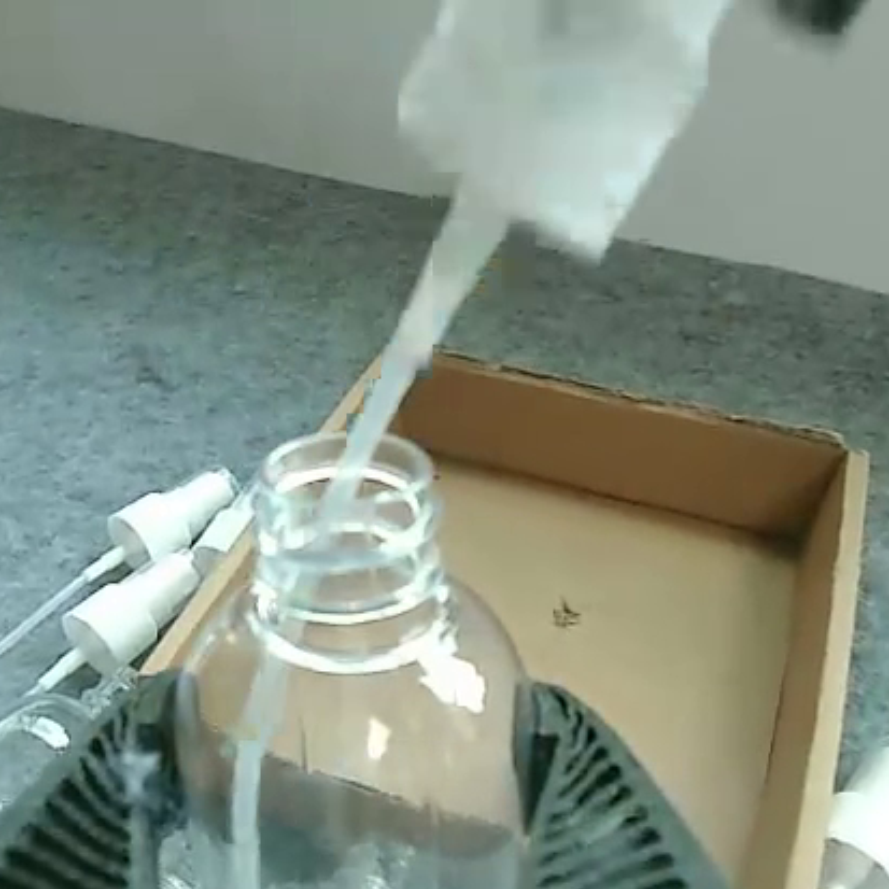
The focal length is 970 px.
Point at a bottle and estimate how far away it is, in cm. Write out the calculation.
Location: (356, 709)
Edges: (177, 734), (524, 734)
Size in the image = 524 − 177 = 347 px
True size ≈ 3.9 cm
Depth = focal length × true size ÷ size in the image = 970 × 3.9 ÷ 347 = 10.9 cm
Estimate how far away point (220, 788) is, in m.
0.109
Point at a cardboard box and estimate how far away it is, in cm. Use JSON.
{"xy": [681, 586], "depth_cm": 30.0}
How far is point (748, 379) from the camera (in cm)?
37.8
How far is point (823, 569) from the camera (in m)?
0.264
